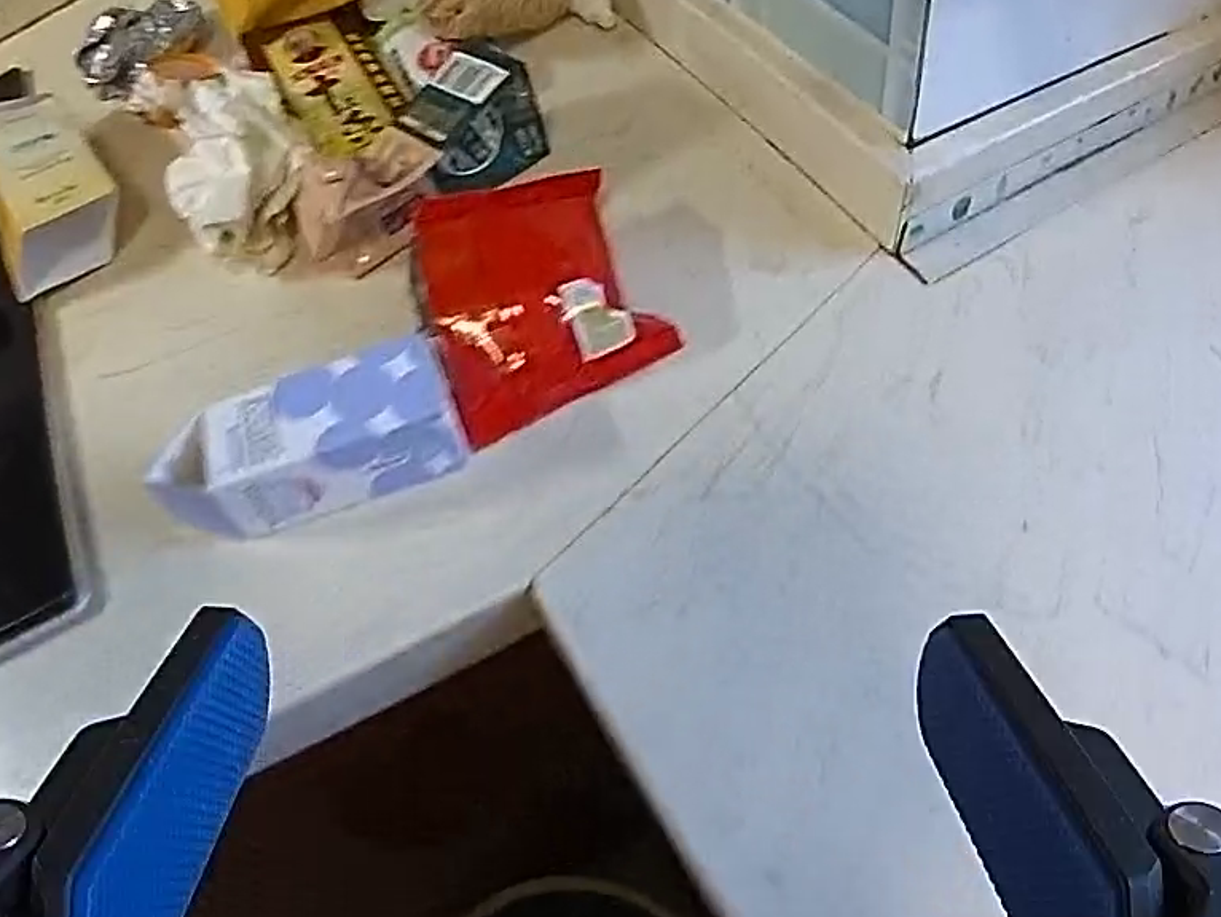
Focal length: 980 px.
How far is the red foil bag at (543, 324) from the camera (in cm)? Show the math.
Real span: about 8.6 cm
Opposite edges: (478, 191), (580, 399)
Span in the image = sqrt((580 - 478)^2 + (399 - 191)^2) = 232 px
Distance from the camera = focal length * real span / span in the image = 980 * 8.6 / 232 = 36.3 cm
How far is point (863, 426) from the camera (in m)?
0.330
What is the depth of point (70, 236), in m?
0.411
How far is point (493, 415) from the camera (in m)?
0.333
